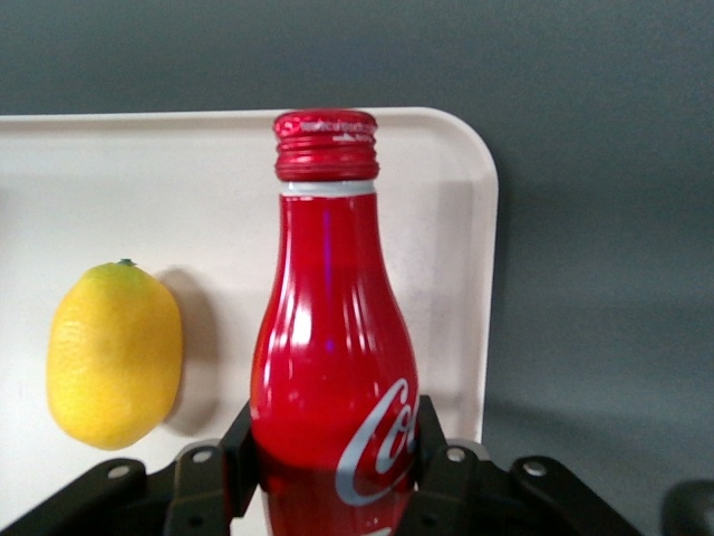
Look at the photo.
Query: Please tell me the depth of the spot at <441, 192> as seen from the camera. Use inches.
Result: The spot at <441, 192> sits about 8 inches away.
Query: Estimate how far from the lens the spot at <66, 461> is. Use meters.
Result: It's about 0.23 meters away.
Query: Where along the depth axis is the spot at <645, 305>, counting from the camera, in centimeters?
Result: The camera is 18 centimeters from the spot at <645, 305>.
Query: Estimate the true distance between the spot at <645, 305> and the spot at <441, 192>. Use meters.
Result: approx 0.10 meters
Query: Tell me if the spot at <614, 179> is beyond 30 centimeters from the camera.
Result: No
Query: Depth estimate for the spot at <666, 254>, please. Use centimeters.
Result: About 18 centimeters.
